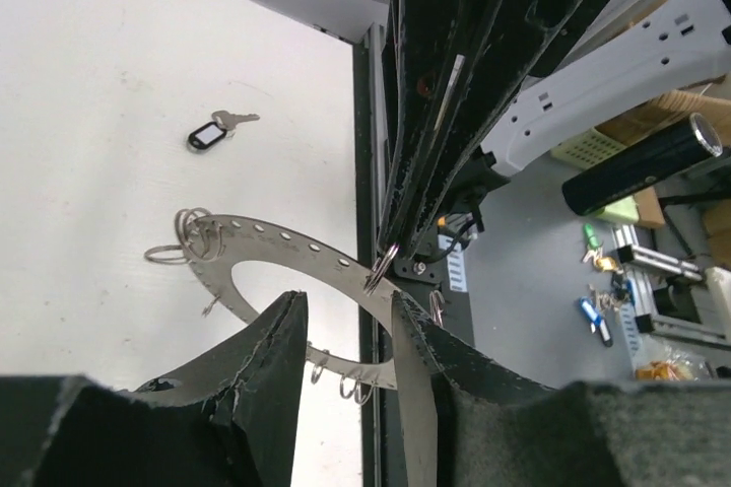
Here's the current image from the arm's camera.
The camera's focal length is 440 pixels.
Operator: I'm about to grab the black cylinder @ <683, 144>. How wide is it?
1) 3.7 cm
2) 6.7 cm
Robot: 2) 6.7 cm
